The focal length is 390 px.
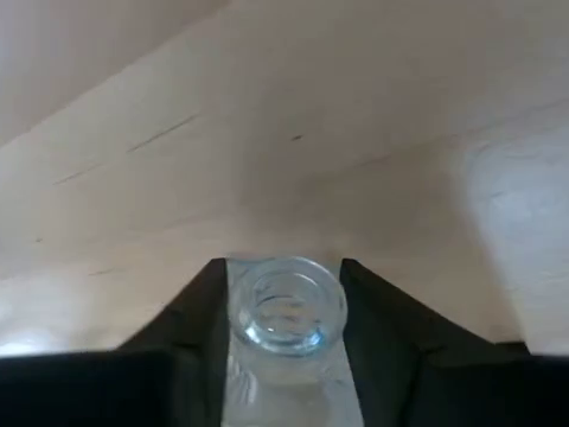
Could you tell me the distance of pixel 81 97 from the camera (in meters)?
0.10

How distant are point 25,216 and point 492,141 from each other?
0.502ft

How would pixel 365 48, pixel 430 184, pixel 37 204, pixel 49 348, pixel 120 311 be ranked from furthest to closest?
pixel 49 348, pixel 120 311, pixel 37 204, pixel 430 184, pixel 365 48

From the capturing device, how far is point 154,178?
11.4cm

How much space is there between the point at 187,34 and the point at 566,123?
84mm

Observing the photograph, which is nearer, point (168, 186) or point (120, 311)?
point (168, 186)

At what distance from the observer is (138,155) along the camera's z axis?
0.358ft

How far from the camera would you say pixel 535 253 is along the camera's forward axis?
115mm

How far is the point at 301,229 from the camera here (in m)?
0.12

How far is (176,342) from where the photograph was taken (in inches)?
2.37

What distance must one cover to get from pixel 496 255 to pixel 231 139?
8.4cm

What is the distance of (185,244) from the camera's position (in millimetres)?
136

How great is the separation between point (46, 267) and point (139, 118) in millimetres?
103

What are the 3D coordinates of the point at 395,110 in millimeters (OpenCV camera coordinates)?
(25, -23, 89)

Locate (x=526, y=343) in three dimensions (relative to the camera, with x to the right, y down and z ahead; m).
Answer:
(0.089, 0.048, 0.148)

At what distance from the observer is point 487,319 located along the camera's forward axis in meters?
0.14

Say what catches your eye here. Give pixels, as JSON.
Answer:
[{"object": "clear square vase", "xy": [283, 323]}]
